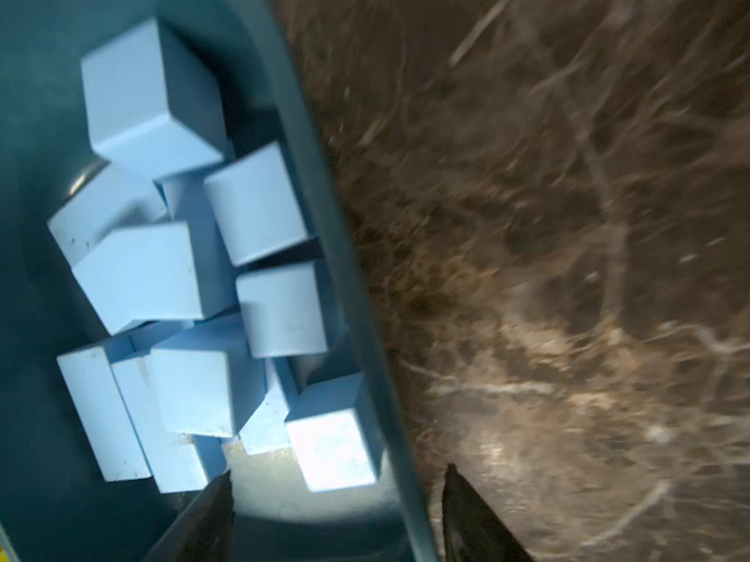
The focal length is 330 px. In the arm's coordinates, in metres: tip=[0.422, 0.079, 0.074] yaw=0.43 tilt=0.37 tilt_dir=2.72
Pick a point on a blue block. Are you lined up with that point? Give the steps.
Blue block: pixel (151, 91)
Spot straight below the gripper: (352, 436)
Offset right in the image ≈ -0.056 m
Offset up in the image ≈ 0.106 m
Image right, in the arm's axes = (cos(yaw), sin(yaw)) = (cos(0.43), sin(0.43)) = (0.909, 0.417)
Image up, in the arm's axes = (-sin(yaw), cos(yaw)) = (-0.417, 0.909)
Move = offset right × image right + offset up × image up = -0.056 × (0.909, 0.417) + 0.106 × (-0.417, 0.909) = (-0.095, 0.073) m
New position = tip + move = (0.422, 0.079) + (-0.095, 0.073) = (0.327, 0.152) m
Length of the move = √((-0.095)² + 0.073²) = 0.120 m
Lined up (within 0.02 m)? 0.120 ≥ 0.02, so no
